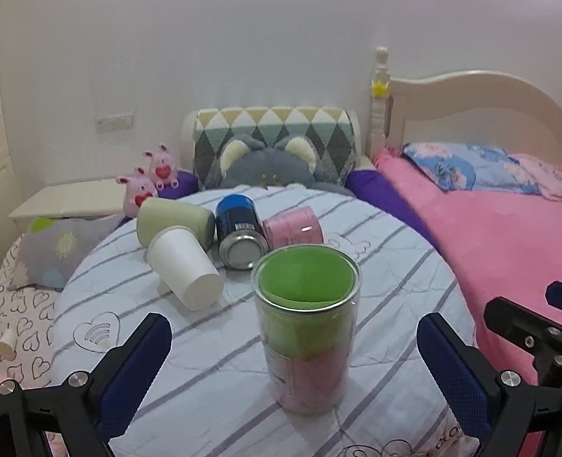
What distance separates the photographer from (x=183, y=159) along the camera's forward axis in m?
1.178

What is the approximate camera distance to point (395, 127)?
49.75 inches

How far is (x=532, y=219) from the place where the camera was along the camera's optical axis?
778 millimetres

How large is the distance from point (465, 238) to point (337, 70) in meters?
0.898

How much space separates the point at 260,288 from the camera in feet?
0.565

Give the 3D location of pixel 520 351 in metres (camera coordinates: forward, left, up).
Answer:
(0.389, -0.451, -0.233)

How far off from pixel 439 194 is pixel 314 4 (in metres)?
0.949

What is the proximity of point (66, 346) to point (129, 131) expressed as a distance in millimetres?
1322

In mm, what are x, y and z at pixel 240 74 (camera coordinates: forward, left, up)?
(1182, 184, 678)

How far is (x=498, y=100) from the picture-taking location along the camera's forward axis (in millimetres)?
1144

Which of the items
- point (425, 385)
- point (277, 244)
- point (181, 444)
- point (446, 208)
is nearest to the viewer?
point (181, 444)

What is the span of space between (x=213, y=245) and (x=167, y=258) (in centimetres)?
12.5

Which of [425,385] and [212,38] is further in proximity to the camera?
[212,38]

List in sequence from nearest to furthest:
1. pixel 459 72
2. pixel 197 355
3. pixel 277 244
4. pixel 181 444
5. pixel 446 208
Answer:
pixel 181 444 < pixel 197 355 < pixel 277 244 < pixel 446 208 < pixel 459 72

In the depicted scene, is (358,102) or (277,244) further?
(358,102)

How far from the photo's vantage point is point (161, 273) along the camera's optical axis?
1.070ft

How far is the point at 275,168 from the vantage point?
1038mm

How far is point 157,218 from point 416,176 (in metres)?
1.007

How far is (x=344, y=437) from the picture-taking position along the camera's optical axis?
190mm

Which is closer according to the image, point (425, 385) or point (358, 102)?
point (425, 385)

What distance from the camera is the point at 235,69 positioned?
1.170m

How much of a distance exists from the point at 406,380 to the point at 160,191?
0.943 metres

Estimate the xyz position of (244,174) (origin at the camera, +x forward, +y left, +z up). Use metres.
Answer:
(1.042, 0.131, 0.190)
